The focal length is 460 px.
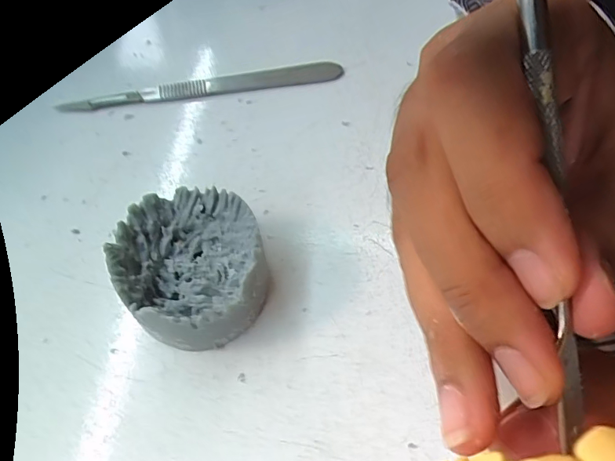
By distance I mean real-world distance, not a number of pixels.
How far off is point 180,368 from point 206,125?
0.114 meters

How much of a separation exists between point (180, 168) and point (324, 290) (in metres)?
0.086

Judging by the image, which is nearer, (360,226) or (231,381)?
(231,381)

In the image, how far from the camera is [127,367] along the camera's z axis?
0.517 ft

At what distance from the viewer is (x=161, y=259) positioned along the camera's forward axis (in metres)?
0.167

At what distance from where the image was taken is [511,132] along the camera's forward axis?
0.248 ft

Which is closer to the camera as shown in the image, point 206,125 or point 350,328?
point 350,328

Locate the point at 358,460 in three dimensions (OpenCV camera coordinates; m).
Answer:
(0.015, 0.070, 0.142)

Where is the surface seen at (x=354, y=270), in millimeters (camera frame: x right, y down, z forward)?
(18, 15, 178)

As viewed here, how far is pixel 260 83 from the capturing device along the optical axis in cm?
23.0

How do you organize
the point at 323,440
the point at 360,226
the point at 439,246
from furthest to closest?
the point at 360,226 > the point at 323,440 > the point at 439,246

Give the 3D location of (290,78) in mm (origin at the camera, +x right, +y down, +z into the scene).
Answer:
(-9, -77, 234)

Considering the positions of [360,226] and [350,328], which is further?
[360,226]

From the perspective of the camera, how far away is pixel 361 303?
0.557 ft

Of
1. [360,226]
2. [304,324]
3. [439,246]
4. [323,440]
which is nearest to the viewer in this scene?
[439,246]

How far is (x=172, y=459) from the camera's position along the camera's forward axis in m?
0.142

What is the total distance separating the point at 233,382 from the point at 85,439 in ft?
0.158

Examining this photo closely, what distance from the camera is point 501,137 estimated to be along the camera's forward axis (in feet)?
0.249

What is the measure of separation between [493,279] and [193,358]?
11.1 centimetres

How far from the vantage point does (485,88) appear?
0.078m

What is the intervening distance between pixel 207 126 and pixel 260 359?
115mm

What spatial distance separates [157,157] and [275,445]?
0.432 ft

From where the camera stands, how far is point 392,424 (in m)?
0.148
